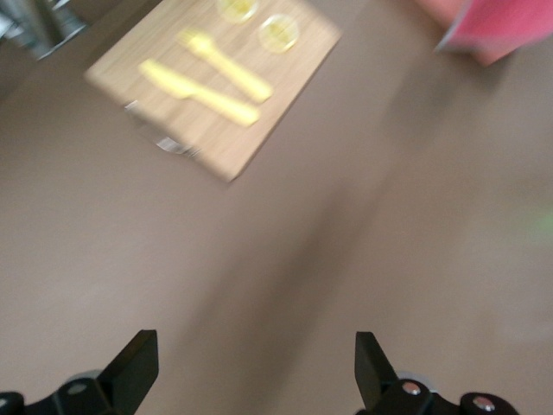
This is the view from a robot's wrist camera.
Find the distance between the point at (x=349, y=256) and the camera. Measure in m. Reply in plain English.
The distance between the lens and the point at (x=349, y=256) is 0.53 metres.

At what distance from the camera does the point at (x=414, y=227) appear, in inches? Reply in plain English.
The point at (x=414, y=227) has a depth from the camera of 23 inches.

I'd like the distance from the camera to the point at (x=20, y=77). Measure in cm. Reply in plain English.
From where the picture was taken, the point at (x=20, y=77) is about 43 centimetres away.

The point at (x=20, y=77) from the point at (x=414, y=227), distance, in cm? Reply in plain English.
The real-world distance between the point at (x=20, y=77) and the point at (x=414, y=227) is approximately 62 centimetres.

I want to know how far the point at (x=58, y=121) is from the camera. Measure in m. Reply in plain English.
The point at (x=58, y=121) has a depth from the camera of 0.43 metres.

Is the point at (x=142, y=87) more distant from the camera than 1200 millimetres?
No.

